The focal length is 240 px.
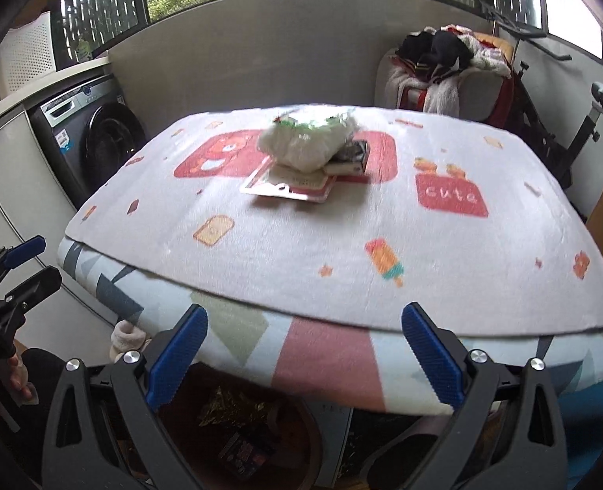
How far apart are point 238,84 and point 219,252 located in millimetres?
1105

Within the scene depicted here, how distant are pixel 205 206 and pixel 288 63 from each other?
3.450ft

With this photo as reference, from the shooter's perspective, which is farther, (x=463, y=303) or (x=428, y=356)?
(x=463, y=303)

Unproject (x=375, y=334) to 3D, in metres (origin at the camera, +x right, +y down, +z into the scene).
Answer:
(0.055, 0.066, 0.164)

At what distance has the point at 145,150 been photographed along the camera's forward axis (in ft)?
1.651

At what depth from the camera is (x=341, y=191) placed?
0.279 metres

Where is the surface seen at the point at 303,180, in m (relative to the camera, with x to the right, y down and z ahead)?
(0.002, -0.076, 0.279)

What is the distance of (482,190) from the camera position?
24.9 cm

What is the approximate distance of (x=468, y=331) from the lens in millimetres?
147

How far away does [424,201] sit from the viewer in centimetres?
24.9

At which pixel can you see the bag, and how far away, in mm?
[309,138], 238 mm

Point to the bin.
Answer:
[305,459]

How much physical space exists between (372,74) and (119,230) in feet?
4.331

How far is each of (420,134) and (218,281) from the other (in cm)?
40.6

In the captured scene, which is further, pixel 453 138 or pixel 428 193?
pixel 453 138

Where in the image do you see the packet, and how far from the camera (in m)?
(290, 184), 0.277 m

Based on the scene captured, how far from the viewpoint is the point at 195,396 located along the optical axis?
1.063 feet

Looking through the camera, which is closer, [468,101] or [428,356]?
[428,356]

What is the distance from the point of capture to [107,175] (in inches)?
31.07

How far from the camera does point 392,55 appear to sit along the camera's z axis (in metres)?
0.856
